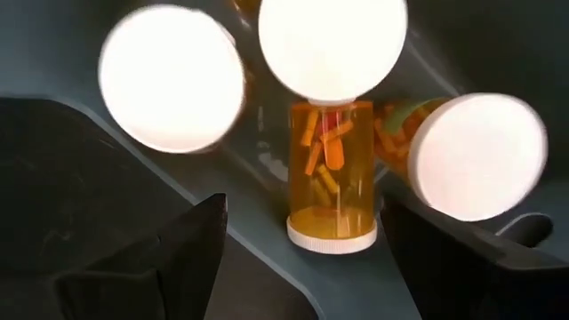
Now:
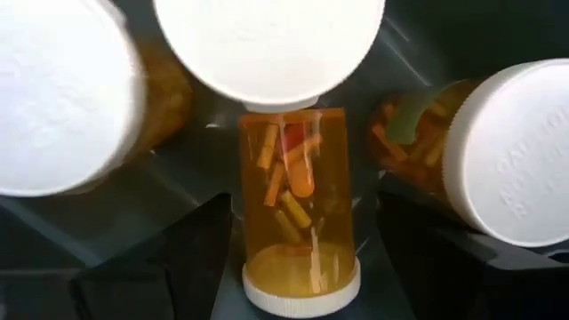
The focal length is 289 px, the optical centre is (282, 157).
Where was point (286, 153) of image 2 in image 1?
[325, 134]
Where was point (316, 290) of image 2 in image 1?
[341, 235]
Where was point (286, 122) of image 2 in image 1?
[326, 109]
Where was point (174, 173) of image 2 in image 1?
[235, 147]
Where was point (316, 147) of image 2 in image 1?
[347, 131]
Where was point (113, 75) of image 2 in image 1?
[227, 81]
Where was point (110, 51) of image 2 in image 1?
[226, 66]
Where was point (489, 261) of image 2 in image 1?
on the gripper
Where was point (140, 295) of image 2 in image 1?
on the gripper
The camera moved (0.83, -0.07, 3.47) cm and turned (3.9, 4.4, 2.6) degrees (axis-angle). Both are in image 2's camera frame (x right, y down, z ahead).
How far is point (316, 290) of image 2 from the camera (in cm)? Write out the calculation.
Same point in image 1: (341, 235)
Lens distortion: small
Corrected for the turn = (341, 235) rotated by (-3.9, -4.4, -2.6) degrees = (323, 253)
Parallax in y = 253 - 290 = -37 px
Pixels from centre = 253 - 157 = 96 px
Depth = (focal length * move down - pixels from centre * move ahead) / parallax = (289 * (-0.07) - 96 * 3.47) / (-37) = (-20.23 - 333.12) / (-37) = -353.35 / (-37) = 9.6 cm
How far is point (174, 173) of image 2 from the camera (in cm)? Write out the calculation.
Same point in image 1: (235, 147)
Lens distortion: small
Corrected for the turn = (235, 147) rotated by (-3.9, -4.4, -2.6) degrees = (212, 169)
Parallax in x = 212 - 174 = 38 px
Pixels from centre = 212 - 282 = -70 px
Depth = (focal length * move right - pixels from centre * move ahead) / parallax = (289 * 0.83 - (-70) * 3.47) / 38 = (239.87 - (-242.9)) / 38 = 482.77 / 38 = 12.7 cm
